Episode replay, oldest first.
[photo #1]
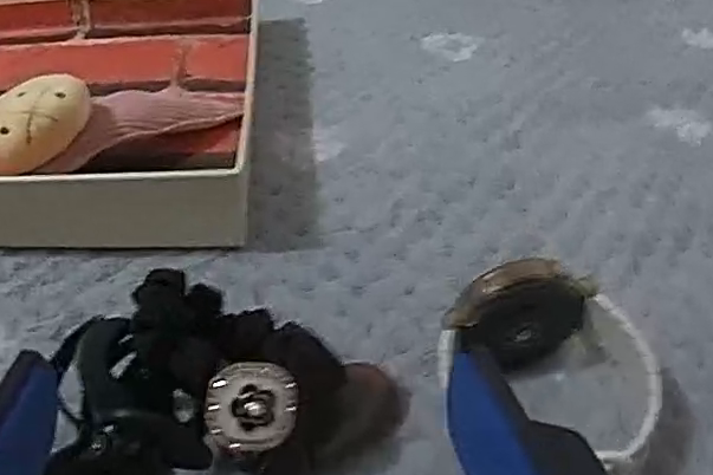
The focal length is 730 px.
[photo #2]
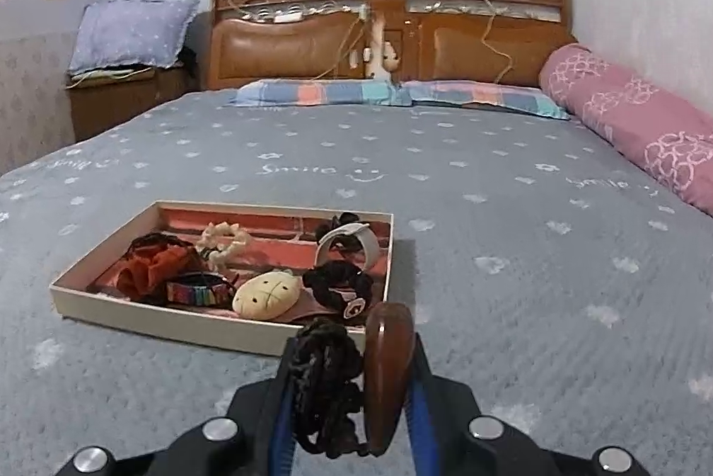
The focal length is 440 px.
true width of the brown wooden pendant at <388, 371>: 11 mm.
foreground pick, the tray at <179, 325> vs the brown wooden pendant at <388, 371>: The brown wooden pendant.
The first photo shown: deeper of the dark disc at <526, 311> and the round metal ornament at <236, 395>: The dark disc.
